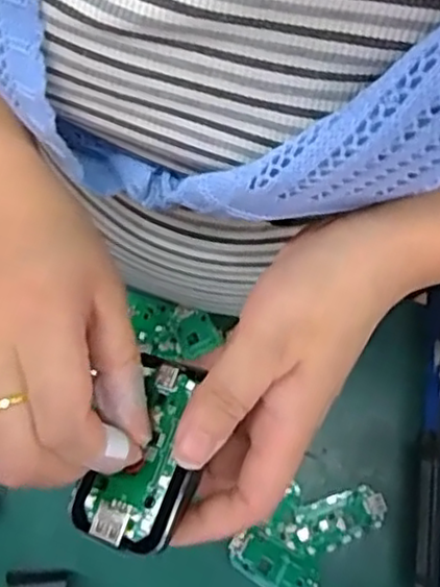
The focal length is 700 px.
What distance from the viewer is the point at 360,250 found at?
0.828 feet

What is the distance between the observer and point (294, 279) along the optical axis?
0.826ft

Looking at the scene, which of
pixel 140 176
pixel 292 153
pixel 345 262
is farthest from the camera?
pixel 140 176

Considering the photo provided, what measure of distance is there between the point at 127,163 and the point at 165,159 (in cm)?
3.2

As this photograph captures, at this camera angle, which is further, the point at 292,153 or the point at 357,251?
the point at 357,251

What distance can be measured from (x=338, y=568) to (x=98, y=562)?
0.168 metres

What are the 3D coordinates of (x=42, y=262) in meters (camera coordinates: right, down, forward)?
(-0.062, -0.011, 0.245)

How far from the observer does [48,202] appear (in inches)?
10.43

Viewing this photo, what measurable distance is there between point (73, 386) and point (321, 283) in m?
0.091

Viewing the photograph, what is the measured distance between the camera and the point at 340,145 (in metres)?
0.216

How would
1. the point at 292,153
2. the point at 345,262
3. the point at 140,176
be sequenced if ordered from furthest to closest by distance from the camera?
the point at 140,176 → the point at 345,262 → the point at 292,153

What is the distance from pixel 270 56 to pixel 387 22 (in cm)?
3.8

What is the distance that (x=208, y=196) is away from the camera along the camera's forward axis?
26.2 centimetres

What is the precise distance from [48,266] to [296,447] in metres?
0.111

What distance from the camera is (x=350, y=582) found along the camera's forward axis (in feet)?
1.705

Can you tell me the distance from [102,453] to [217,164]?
0.110 meters

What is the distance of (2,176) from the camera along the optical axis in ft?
0.878

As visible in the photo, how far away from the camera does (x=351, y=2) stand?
0.190 metres

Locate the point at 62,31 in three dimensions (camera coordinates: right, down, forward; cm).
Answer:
(-5.4, -8.9, 22.8)

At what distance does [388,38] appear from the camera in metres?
0.198

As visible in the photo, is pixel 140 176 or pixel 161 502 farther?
pixel 140 176

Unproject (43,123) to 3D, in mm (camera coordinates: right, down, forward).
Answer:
(-67, -64, 259)

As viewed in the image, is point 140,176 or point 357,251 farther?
point 140,176
